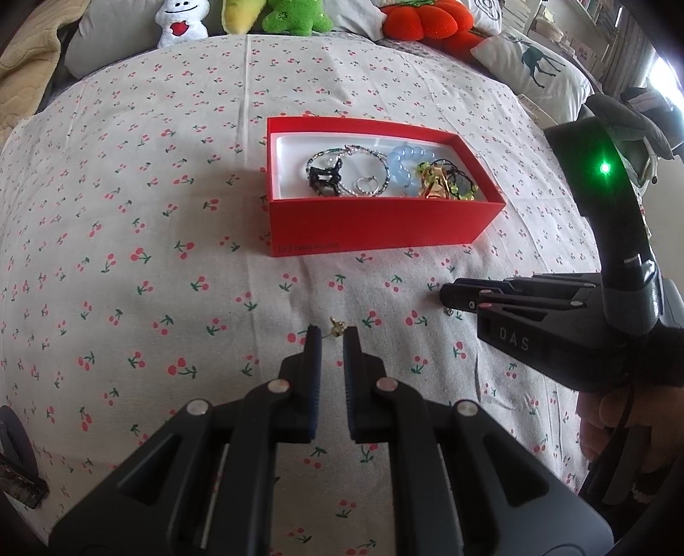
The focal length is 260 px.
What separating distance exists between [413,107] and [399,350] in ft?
1.13

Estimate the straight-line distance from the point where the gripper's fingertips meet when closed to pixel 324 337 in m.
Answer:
0.03

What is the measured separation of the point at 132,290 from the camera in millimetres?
140

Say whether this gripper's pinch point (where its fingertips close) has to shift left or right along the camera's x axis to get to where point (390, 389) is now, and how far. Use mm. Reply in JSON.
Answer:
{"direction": "right", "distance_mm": 19}

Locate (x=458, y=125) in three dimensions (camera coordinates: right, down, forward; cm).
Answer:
(20.0, -22.5, 33.1)

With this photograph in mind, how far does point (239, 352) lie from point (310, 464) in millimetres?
76

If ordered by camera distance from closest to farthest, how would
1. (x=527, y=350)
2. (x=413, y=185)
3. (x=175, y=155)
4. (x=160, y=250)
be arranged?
(x=527, y=350) < (x=160, y=250) < (x=413, y=185) < (x=175, y=155)

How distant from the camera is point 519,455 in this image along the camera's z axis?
0.04 meters

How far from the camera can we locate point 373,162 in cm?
19.1

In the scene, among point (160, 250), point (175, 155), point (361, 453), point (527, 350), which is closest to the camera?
point (527, 350)

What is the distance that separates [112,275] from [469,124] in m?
0.50

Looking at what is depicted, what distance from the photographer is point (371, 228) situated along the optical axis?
170 mm

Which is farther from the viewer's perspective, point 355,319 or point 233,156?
point 233,156

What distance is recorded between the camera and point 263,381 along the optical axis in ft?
0.45

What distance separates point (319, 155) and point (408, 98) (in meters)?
0.26

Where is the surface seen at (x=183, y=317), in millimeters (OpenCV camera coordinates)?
(-89, 29, 141)

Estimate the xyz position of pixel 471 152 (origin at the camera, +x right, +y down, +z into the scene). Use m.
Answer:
(0.126, -0.105, 0.195)

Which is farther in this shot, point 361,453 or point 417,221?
point 417,221

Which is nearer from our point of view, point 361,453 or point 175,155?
point 361,453

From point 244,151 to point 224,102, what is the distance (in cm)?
11.0

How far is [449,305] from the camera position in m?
0.17

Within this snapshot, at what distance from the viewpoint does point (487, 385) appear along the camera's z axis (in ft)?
0.49

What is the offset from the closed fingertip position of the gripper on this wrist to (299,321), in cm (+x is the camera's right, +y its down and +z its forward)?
(-1.9, -0.3, 2.9)

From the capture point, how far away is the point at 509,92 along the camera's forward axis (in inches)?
16.00

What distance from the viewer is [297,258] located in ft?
0.59

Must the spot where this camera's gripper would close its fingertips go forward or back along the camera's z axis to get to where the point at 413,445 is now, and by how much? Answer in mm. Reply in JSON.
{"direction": "back", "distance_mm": 78}

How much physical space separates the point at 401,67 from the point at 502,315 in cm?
44.7
